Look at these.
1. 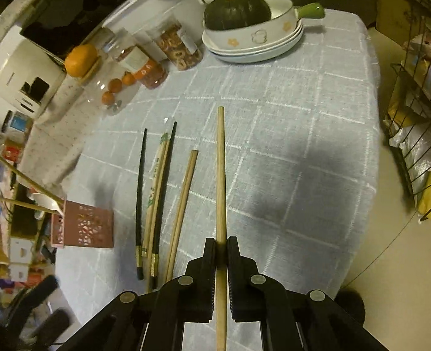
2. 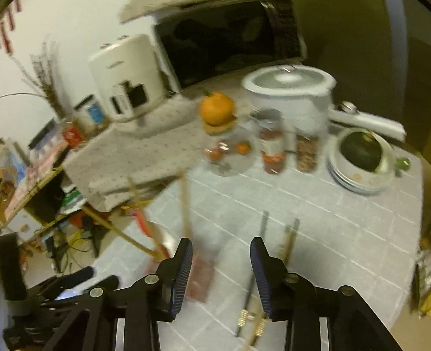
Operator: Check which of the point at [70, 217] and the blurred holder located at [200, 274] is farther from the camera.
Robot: the point at [70, 217]
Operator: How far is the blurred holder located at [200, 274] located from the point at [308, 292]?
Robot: 239 mm
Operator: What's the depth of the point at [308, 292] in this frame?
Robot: 63 mm
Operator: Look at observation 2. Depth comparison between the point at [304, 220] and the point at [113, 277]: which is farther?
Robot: the point at [304, 220]
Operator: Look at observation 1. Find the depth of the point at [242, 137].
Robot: 231 mm
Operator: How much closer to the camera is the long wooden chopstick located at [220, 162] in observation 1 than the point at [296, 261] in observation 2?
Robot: 145 mm
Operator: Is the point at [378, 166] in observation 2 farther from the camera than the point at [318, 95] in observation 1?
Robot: yes
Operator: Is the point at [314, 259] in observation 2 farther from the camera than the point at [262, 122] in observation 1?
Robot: yes
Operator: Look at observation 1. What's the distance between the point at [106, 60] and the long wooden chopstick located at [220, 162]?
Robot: 393 mm
